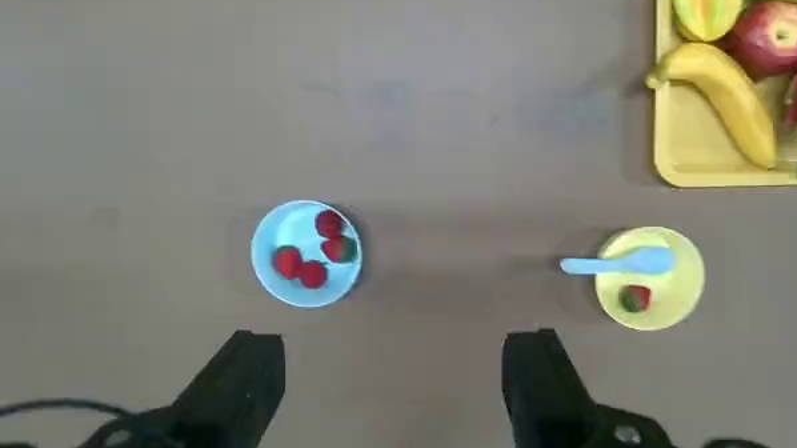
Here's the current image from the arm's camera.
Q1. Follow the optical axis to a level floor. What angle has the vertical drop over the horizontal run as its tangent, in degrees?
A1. ~78°.

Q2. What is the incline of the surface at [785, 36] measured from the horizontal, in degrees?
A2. ~7°.

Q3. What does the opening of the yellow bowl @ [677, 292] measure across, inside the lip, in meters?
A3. ~0.107 metres.

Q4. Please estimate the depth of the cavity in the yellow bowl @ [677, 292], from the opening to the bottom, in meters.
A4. ~0.042 metres.

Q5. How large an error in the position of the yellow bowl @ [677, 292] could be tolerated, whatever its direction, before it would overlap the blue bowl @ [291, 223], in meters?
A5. ~0.263 metres.

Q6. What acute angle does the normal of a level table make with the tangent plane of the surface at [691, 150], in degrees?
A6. ~88°.

